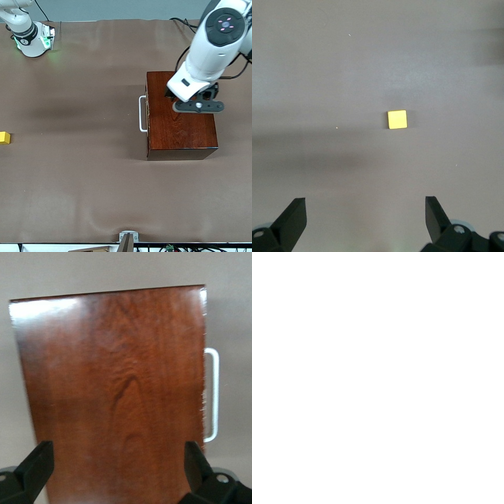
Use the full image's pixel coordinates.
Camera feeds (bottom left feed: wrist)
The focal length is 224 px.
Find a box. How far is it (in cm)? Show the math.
Position in the image: (120, 394)
Opposite edges: (29, 405), (203, 393)
Apparent size = √((203 − 29)² + (405 − 393)²) = 174 px
Actual size ≈ 25.2 cm
Depth = focal length × actual size / apparent size = 224 × 25.2 / 174 = 32.4 cm
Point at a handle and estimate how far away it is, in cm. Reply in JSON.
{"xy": [215, 395], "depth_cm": 53.2}
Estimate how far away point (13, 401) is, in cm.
56.2
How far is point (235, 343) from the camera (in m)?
0.502
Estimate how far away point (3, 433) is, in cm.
58.5
